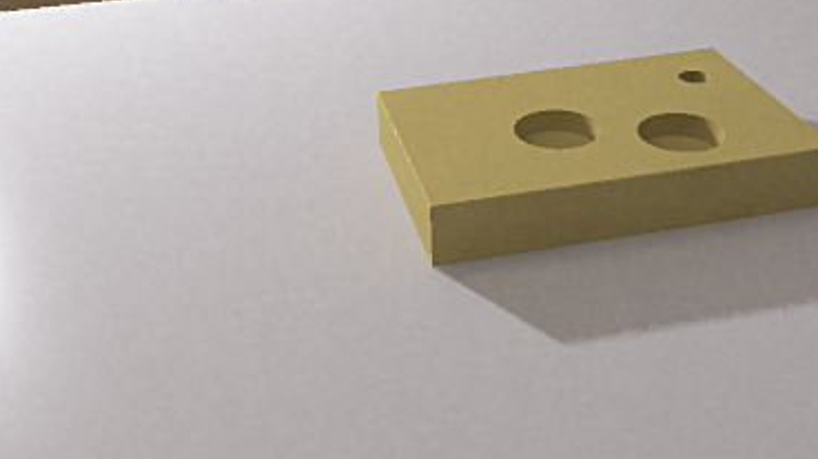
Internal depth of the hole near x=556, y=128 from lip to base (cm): 0.7 cm
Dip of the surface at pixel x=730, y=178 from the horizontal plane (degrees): 90°
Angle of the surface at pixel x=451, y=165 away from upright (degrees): 90°
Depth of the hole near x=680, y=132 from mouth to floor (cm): 0.8 cm
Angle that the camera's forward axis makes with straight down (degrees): 57°
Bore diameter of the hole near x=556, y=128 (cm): 2.6 cm
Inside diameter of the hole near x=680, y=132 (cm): 2.5 cm
